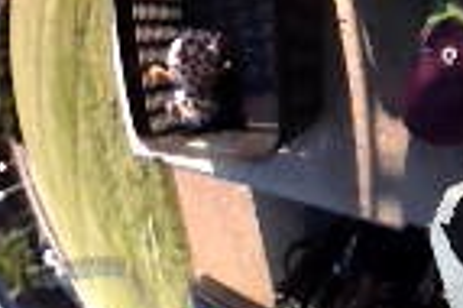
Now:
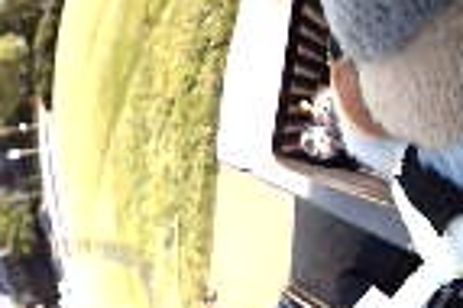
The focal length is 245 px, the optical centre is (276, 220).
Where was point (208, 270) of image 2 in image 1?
[191, 264]
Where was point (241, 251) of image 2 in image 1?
[213, 238]
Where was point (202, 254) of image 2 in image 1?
[183, 250]
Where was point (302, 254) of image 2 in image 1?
[269, 230]
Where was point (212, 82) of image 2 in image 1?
hidden
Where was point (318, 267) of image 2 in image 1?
[288, 240]
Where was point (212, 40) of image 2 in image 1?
hidden
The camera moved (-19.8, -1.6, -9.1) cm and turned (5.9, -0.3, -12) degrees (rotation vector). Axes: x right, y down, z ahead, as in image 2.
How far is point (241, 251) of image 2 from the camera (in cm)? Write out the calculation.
Match in image 1: (213, 238)
Lens distortion: small
Without the rotation = (213, 238) rotated by (-5.9, 0.3, 12) degrees = (209, 250)
Shift in x = 209 - 241 = -32 px
Pixels from centre = 209 - 276 = -67 px
Depth = (focal length * move right - pixels from centre * move ahead) / shift = (245 * (-19.8) - (-67) * (-9.1)) / (-32) = (-4851 - 609.7) / (-32) = -5460.7 / (-32) = 170.6 cm
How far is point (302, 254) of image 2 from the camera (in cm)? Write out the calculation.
Match in image 1: (269, 230)
Lens distortion: small
Without the rotation = (269, 230) rotated by (-5.9, 0.3, 12) degrees = (266, 254)
Shift in x = 266 - 302 = -36 px
Pixels from centre = 266 - 276 = -10 px
Depth = (focal length * move right - pixels from centre * move ahead) / shift = (245 * (-19.8) - (-10) * (-9.1)) / (-36) = (-4851 - 91) / (-36) = -4942 / (-36) = 137.3 cm
